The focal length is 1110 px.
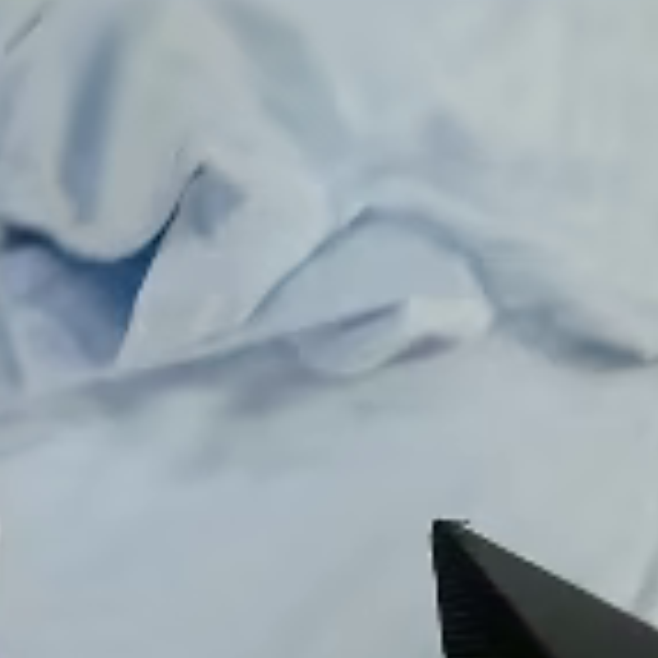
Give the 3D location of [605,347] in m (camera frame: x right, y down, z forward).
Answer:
(0.102, 0.007, 0.423)

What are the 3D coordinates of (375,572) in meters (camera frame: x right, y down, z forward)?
(0.016, 0.087, 0.393)

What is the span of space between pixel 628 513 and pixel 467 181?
146 mm

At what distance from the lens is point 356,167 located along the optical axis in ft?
1.23

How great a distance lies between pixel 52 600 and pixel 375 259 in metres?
0.15

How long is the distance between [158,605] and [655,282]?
22.0 centimetres

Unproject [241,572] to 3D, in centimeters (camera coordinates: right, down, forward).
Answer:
(-3.0, 8.3, 37.2)

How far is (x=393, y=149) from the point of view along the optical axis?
0.38 m

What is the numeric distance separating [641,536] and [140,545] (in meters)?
0.20

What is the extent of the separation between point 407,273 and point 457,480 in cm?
8.0

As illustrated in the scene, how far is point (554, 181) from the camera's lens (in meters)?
0.41

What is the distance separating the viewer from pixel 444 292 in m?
0.39

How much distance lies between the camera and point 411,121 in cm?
38.3

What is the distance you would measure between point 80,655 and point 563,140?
246 mm

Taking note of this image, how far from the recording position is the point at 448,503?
0.40m

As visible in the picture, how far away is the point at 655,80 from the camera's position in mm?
425

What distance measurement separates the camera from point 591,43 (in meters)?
0.41

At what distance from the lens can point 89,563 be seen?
0.35 m
